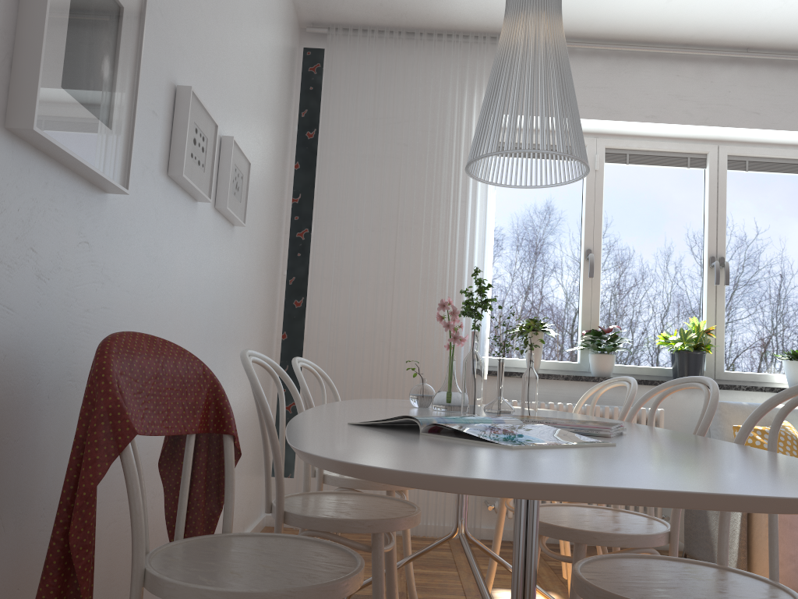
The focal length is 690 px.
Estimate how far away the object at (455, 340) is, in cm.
211.1
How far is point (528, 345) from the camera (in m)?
1.959
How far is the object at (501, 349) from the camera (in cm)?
187.5
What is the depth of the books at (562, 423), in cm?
150.4
